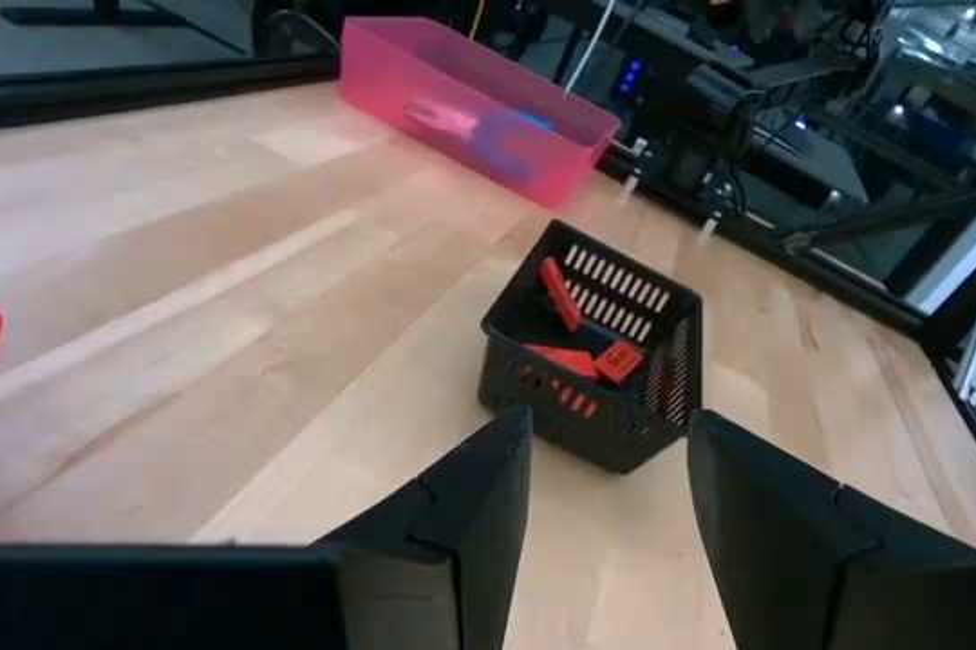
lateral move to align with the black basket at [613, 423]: 1.8 cm right.
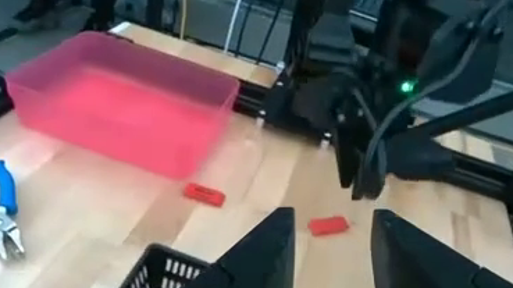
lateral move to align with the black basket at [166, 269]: 12.9 cm left.
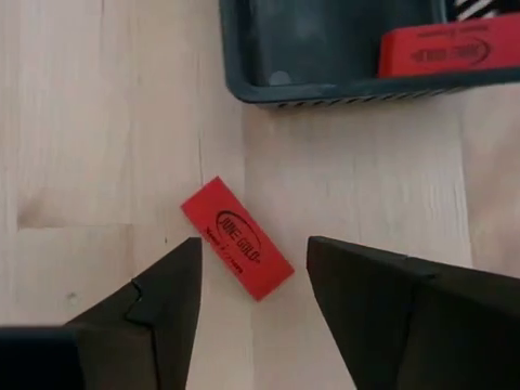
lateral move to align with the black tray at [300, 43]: 2.1 cm right.
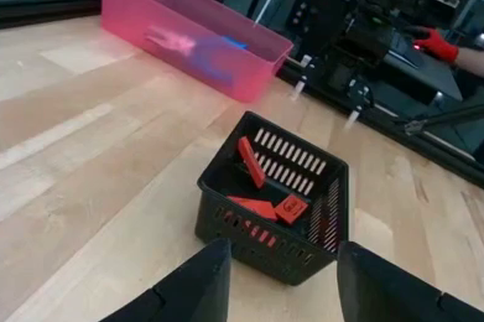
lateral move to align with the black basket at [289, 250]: 2.0 cm right.
